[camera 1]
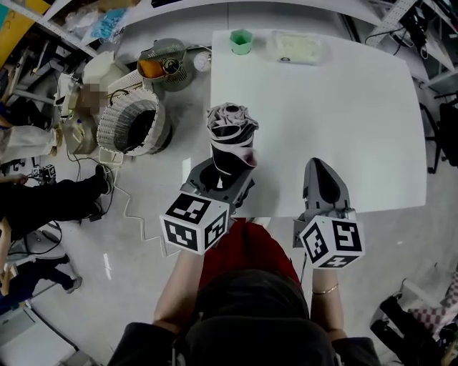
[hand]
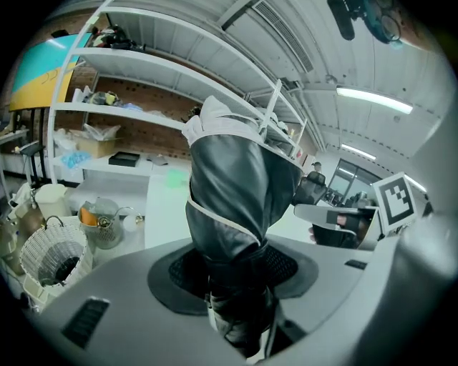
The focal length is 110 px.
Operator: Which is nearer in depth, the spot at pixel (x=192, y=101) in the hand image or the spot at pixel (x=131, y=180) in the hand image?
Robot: The spot at pixel (x=131, y=180) in the hand image
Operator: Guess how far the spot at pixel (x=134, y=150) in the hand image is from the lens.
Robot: 107.8 centimeters
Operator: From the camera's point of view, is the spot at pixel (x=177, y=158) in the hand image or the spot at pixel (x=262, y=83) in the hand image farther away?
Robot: The spot at pixel (x=177, y=158) in the hand image
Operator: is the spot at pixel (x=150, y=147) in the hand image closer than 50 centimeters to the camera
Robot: No
